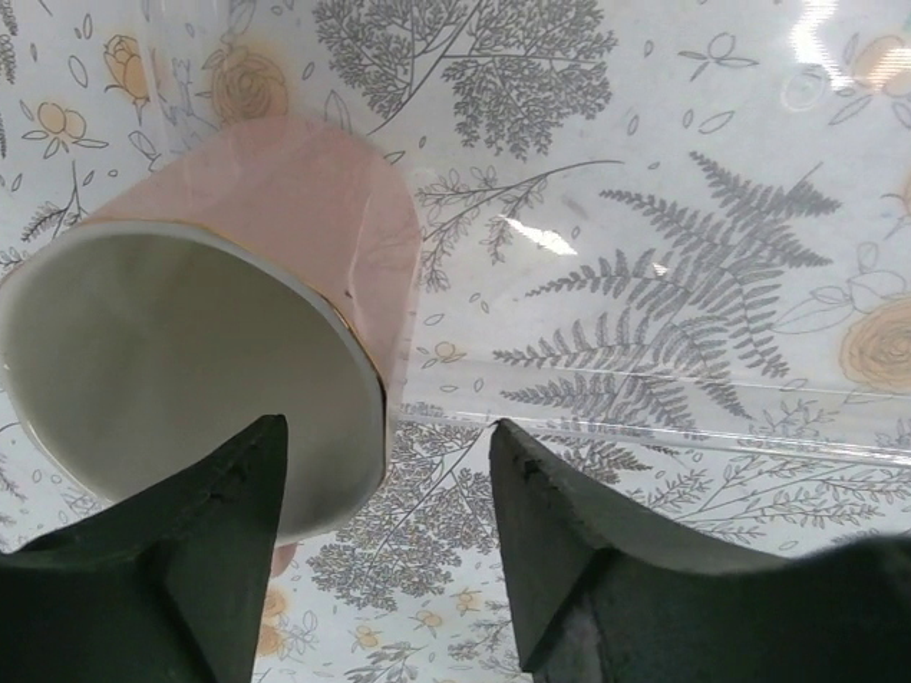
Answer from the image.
(1) how much further forward from the fingertips to the pink mug at <214, 343>
Options: 0.6 in | 1.9 in | 3.6 in | 1.0 in
Solution: 1.0 in
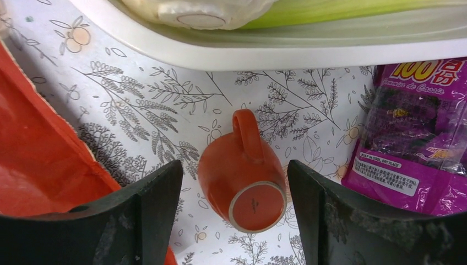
(2) how much further forward from the fingertips to the purple packet at <410, 138>
Solution: 1.0 in
